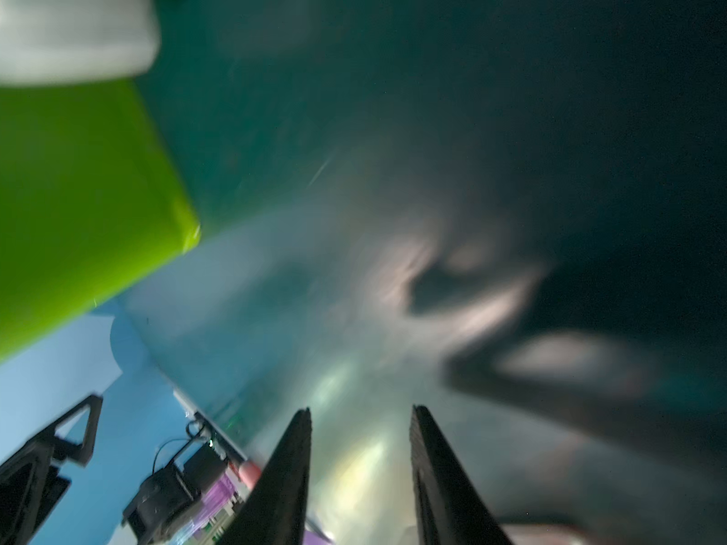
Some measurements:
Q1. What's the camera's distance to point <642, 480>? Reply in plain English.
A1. The distance from the camera to point <642, 480> is 7.6 centimeters.

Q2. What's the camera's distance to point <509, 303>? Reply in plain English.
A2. The distance from the camera to point <509, 303> is 7.2 centimeters.

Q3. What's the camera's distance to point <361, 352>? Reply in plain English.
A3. The distance from the camera to point <361, 352> is 12.4 centimeters.

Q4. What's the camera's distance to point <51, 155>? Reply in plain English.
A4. The distance from the camera to point <51, 155> is 10.9 centimeters.

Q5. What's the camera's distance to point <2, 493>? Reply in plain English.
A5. The distance from the camera to point <2, 493> is 26.6 centimeters.

